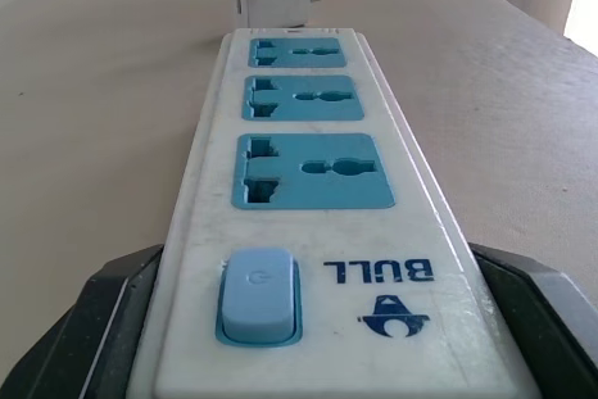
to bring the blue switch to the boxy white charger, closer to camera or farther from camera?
Farther.
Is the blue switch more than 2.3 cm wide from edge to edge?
No.
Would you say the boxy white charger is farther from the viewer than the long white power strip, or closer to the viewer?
Farther.
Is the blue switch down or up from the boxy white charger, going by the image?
Down.
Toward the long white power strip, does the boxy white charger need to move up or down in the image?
Down.
